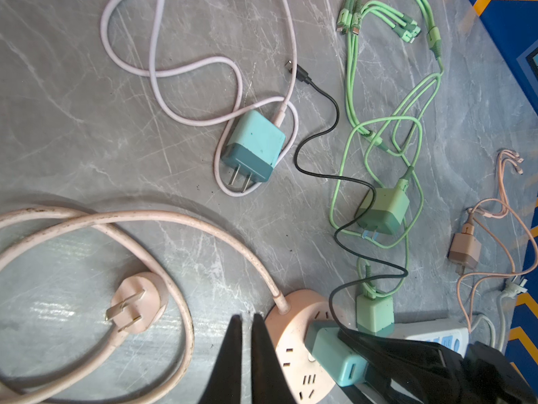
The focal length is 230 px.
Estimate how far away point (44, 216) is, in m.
0.14
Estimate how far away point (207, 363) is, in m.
0.21
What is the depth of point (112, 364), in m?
0.17
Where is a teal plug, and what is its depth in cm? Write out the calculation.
Location: (254, 146)
Opposite edges: (229, 140), (275, 164)
Size in the image = √((275 − 229)² + (164 − 140)²) = 52 px
True size ≈ 4.3 cm
Distance from the camera = focal length × true size / size in the image = 230 × 4.3 / 52 = 19.0 cm
